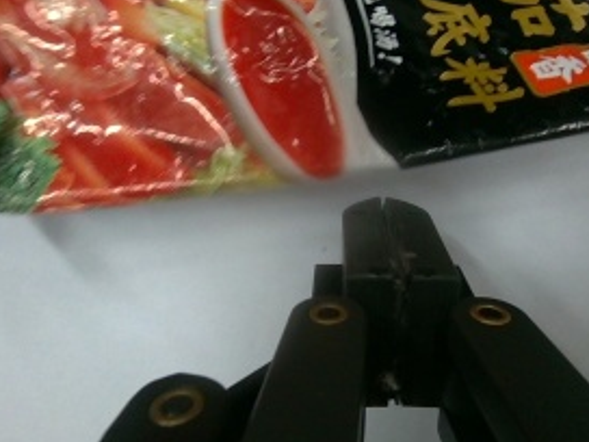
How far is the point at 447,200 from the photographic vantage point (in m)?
0.121

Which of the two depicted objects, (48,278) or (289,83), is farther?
(48,278)

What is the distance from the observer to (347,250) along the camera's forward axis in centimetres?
8.4

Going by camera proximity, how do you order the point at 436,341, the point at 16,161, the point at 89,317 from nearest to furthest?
the point at 436,341
the point at 16,161
the point at 89,317

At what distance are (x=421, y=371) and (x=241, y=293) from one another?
0.183ft

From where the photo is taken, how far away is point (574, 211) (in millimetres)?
117

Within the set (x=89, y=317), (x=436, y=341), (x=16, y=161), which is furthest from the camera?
(x=89, y=317)

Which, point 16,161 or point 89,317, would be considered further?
point 89,317

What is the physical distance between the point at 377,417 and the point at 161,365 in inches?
2.08

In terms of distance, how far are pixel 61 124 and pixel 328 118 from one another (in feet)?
0.181

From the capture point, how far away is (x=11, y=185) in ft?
0.327

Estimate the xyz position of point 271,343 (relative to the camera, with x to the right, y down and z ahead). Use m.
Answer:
(-0.005, 0.030, 0.115)

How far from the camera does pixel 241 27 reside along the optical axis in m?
0.104

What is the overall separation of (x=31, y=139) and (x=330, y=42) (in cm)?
6.7

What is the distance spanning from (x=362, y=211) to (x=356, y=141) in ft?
0.050

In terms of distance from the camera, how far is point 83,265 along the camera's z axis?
4.92 inches

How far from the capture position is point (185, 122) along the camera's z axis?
0.101 metres

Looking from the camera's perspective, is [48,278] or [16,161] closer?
[16,161]

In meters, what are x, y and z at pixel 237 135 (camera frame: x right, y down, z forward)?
(-0.012, -0.018, 0.100)

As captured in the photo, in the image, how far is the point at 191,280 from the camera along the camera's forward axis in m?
0.121

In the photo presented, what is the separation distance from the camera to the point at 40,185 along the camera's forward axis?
0.329 ft

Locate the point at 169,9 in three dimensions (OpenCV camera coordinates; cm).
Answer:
(-2.6, -4.5, 10.3)

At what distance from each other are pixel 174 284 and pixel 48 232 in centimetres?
3.7
